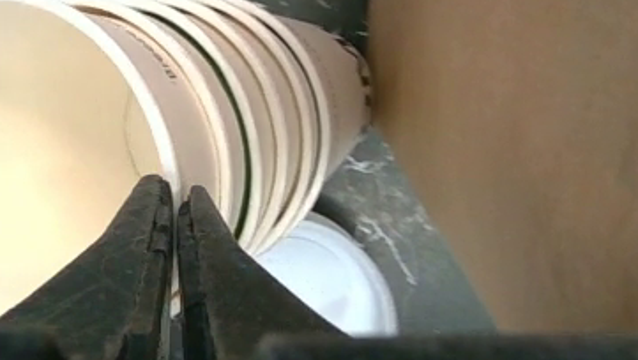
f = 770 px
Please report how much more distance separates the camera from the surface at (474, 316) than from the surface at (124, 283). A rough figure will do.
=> Approximately 30 centimetres.
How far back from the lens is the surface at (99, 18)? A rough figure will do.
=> Roughly 14 centimetres from the viewpoint.
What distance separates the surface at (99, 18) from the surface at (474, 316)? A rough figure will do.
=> Roughly 29 centimetres.
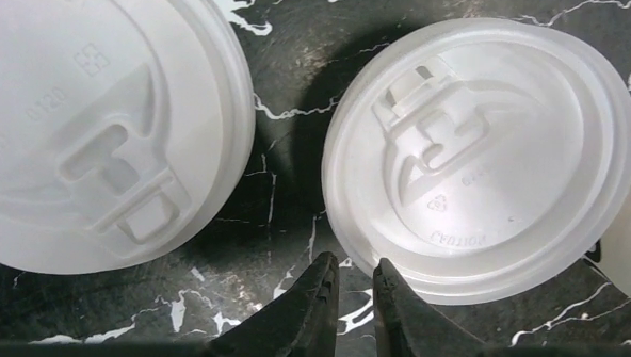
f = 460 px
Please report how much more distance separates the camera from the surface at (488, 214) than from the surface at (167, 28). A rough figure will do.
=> Approximately 3 centimetres.
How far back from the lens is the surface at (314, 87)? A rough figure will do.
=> Roughly 15 centimetres from the viewpoint.
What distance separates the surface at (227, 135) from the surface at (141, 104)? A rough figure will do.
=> Roughly 2 centimetres.
